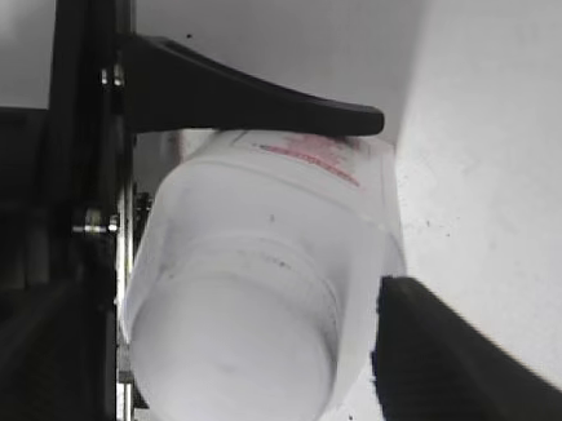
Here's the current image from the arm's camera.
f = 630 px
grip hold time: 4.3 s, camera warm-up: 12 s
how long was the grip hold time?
4.3 seconds
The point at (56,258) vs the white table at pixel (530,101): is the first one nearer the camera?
Yes
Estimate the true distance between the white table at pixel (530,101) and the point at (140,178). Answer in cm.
About 13.7 cm
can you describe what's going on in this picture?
a black gripper is up close around a white, rounded object with some red printing on it. behind it is a plain, pale surface with a few small specks. some metal screws show on the gripper at the left.
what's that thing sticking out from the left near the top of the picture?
it's a black, tapered finger of the gripper.
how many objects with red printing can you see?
there's just one.
